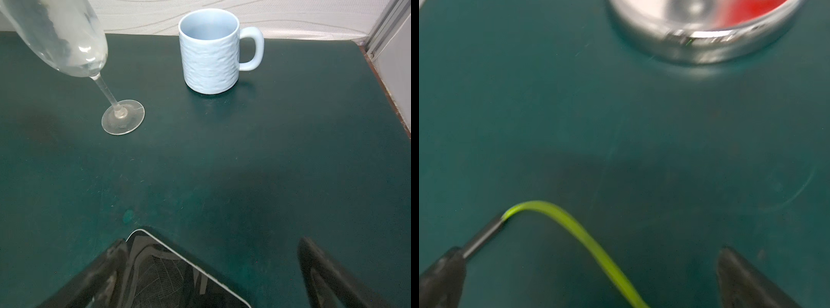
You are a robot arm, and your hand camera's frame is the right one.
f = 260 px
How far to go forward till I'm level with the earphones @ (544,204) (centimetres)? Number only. 5.7
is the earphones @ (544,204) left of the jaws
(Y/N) Y.
